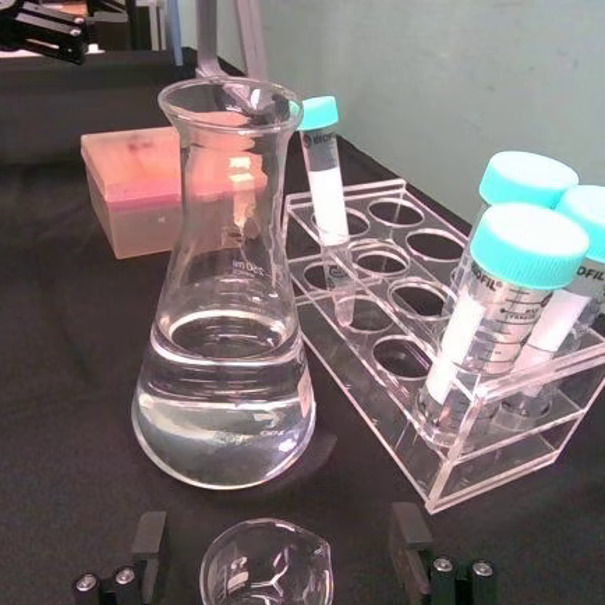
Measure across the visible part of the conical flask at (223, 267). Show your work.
Real size ≈ 15.6 cm
Edges: (223, 78), (223, 488)
Apparent size = 488 - 78 = 410 px
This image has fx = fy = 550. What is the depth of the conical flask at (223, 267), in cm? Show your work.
Distance from the camera = focal length * real size / apparent size = 550 * 15.6 / 410 = 20.9 cm
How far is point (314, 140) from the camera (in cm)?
25.8
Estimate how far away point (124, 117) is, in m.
0.551
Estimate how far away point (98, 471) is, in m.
0.239
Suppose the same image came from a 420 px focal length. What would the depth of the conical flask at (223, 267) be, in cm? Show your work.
Distance from the camera = focal length * real size / apparent size = 420 * 15.6 / 410 = 16.0 cm
